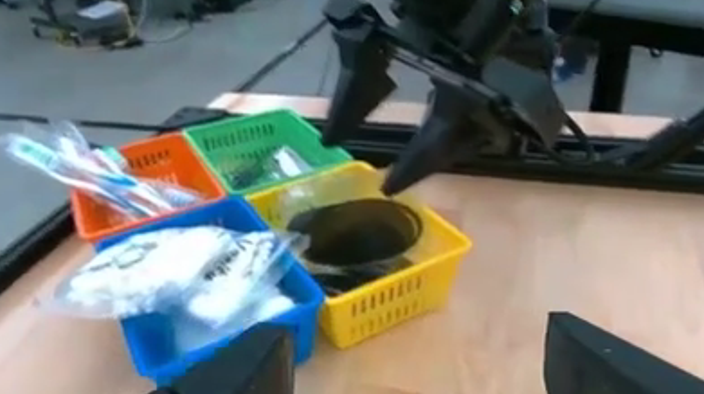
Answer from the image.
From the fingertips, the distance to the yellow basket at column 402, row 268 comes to 28.8 cm.
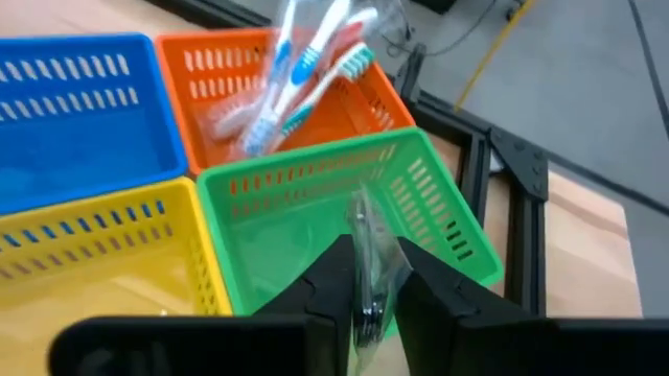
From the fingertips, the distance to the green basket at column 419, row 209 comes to 14.1 cm.
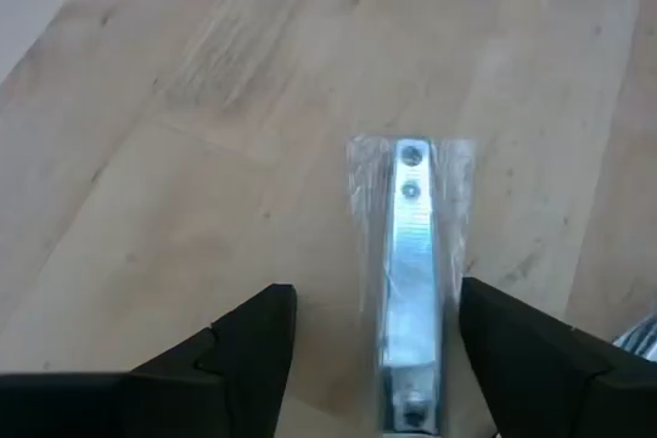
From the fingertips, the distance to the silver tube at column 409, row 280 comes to 1.6 cm.
